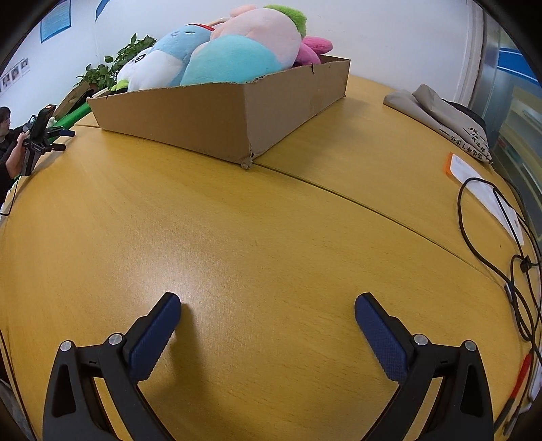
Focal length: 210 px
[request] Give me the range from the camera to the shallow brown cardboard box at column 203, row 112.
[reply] 15.4 cm.
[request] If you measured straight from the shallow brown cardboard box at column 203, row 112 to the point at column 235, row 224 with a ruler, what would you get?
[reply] 10.6 cm.
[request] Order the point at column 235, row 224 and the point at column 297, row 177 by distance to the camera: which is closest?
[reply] The point at column 235, row 224.
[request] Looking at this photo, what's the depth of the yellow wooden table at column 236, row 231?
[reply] 14.2 cm.
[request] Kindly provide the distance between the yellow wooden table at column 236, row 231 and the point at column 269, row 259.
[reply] 3.1 cm.
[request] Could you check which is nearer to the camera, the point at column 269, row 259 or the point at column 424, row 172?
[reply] The point at column 269, row 259.
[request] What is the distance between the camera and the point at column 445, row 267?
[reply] 12.0 cm.
